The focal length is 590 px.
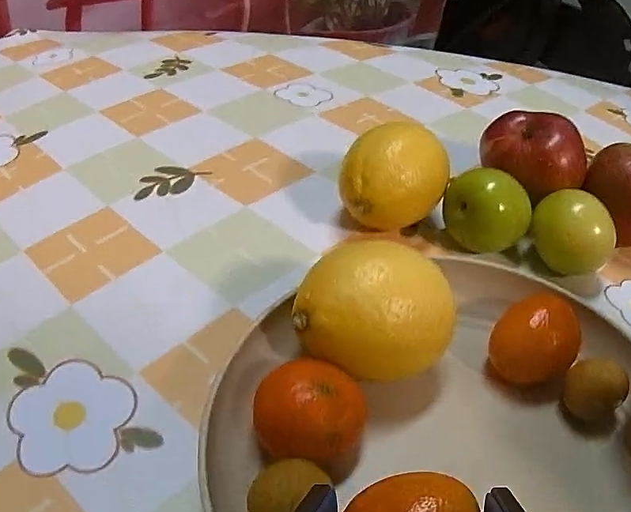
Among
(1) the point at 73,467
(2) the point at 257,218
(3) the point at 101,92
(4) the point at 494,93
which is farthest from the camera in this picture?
(4) the point at 494,93

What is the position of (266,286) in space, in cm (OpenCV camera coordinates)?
(-2.4, 1.4, 28.3)

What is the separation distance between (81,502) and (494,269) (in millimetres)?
202

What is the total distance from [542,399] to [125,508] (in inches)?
6.94

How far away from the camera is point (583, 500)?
0.199 m

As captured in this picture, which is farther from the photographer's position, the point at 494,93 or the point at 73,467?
the point at 494,93

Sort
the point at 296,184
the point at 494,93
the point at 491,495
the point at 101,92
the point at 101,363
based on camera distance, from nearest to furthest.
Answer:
the point at 491,495 → the point at 101,363 → the point at 296,184 → the point at 101,92 → the point at 494,93

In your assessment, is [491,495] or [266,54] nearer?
[491,495]

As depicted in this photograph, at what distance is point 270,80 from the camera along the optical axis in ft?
1.493

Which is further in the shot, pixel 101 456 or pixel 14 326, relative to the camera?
pixel 14 326

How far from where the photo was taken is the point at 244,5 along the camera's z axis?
98.7 cm

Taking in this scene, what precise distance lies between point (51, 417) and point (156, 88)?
29.1 centimetres

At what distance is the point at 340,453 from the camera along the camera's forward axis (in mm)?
197

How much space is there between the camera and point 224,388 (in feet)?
0.674

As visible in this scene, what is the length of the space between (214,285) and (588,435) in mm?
184

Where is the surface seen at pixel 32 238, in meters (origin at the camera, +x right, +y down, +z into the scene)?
(-0.156, -0.015, 0.299)

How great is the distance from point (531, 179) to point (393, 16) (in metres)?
1.079

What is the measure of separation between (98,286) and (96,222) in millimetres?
52

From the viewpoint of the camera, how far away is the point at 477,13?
1394mm

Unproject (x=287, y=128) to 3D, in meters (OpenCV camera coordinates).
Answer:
(-0.020, -0.087, 0.398)

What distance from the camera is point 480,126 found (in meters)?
0.435

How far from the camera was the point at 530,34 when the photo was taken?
132.7 cm

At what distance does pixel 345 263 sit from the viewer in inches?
8.42
